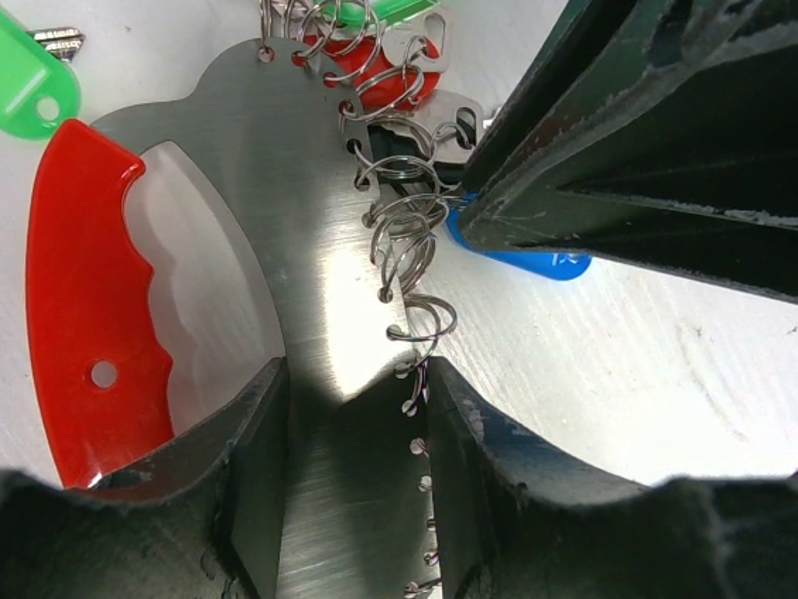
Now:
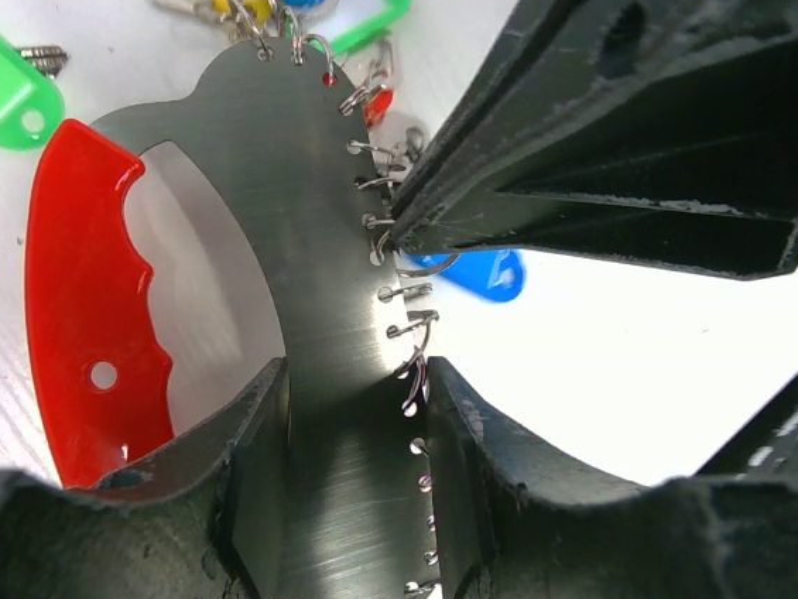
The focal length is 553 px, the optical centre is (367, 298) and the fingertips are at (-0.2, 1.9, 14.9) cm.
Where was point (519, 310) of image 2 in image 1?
[584, 292]
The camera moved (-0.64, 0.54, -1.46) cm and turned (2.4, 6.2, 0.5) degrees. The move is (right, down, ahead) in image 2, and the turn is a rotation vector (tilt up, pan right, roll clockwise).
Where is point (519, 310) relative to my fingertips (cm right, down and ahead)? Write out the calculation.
In image 1: (584, 292)
Lens distortion: small
Corrected for the turn = (584, 292) rotated by (-2.4, -6.2, -0.5) degrees = (518, 313)
Parallax in y = 313 - 310 = 3 px, too small to triangulate
Estimated depth: about 19.1 cm
Right of the camera = (x - centre x) * depth / focal length = (519 - 367) * 19.1 / 553 = 5.2 cm
Down from the camera = (y - centre y) * depth / focal length = (310 - 298) * 19.1 / 553 = 0.4 cm
From the fingertips = (right, down, depth) - fingertips = (5.2, 0.4, 19.1) - (-0.2, 1.9, 14.9) = (5.4, -1.5, 4.2) cm
If I closed now, would that point be between the fingertips? no
